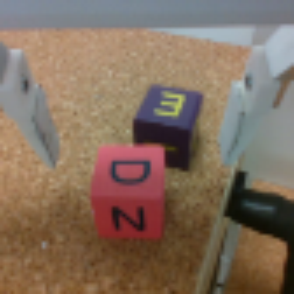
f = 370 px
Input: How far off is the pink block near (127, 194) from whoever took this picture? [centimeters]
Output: 17.1 centimeters.
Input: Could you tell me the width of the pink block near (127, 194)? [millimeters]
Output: 33 millimeters.
